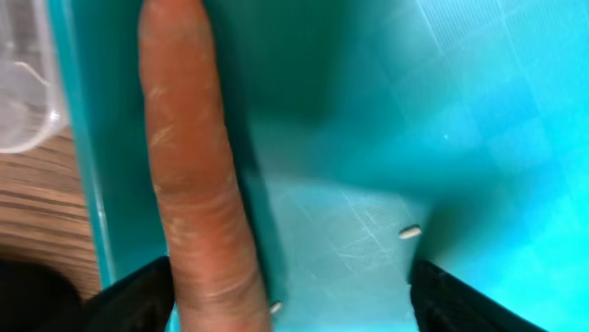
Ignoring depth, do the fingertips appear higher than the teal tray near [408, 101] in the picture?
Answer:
No.
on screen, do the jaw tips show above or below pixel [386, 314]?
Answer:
Above.
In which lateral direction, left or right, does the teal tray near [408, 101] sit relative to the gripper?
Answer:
Right.
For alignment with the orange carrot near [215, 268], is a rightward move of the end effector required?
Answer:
No.
